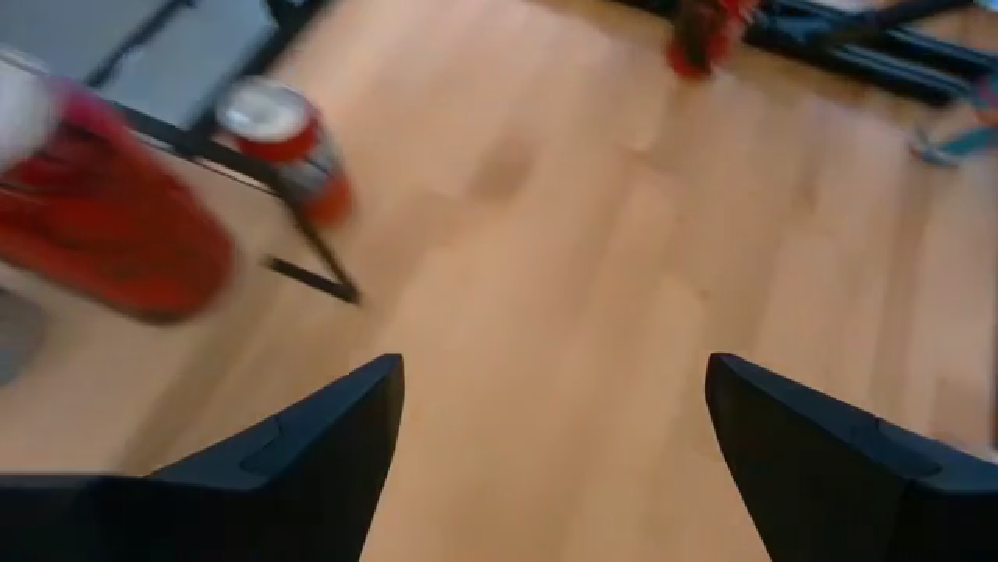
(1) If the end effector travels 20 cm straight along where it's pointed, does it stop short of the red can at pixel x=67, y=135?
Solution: no
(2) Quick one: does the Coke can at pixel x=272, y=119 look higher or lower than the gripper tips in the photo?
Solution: higher
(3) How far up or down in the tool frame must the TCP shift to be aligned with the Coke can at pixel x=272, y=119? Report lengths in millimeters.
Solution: up by 46 mm
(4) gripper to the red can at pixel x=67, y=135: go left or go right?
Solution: left
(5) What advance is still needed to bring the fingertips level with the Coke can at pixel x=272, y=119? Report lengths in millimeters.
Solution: 261 mm
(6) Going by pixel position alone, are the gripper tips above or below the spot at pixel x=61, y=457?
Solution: above
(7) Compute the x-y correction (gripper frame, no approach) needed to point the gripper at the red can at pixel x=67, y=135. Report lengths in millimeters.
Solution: left by 154 mm; up by 46 mm
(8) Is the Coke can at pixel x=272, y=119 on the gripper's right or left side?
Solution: left
